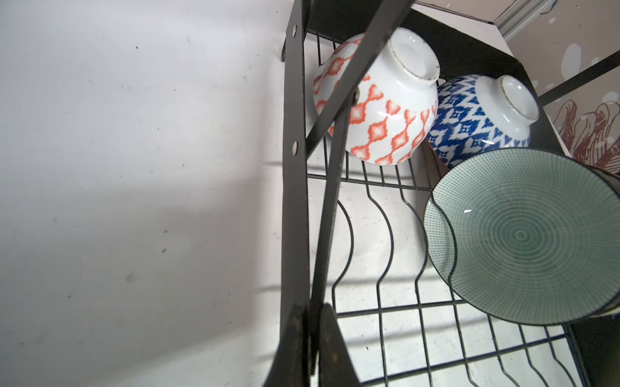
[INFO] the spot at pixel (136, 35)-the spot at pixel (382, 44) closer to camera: the spot at pixel (382, 44)
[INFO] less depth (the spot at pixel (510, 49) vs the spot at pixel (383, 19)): the spot at pixel (383, 19)
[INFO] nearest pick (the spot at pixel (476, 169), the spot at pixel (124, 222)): the spot at pixel (124, 222)
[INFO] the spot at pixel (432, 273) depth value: 0.18 m
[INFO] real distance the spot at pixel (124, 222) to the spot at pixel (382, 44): 0.16 m
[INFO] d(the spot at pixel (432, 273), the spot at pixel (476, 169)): 0.09 m
